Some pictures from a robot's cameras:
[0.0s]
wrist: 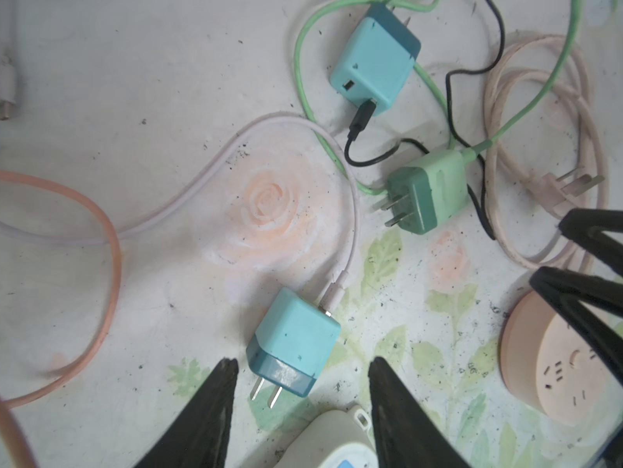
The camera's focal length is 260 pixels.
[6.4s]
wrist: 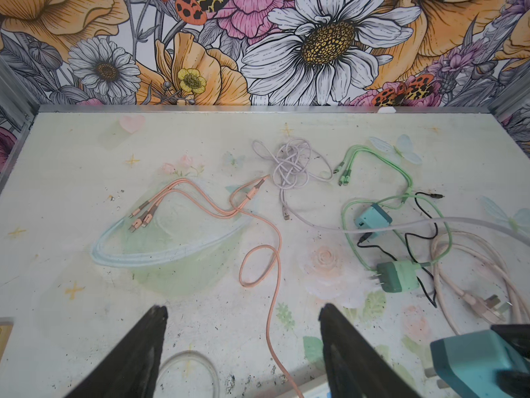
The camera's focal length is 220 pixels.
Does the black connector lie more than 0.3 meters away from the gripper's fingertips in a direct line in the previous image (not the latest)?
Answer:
No.
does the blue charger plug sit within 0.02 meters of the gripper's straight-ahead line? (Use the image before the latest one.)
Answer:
No.
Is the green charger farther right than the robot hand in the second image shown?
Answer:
Yes.
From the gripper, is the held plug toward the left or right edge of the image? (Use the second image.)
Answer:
Right.
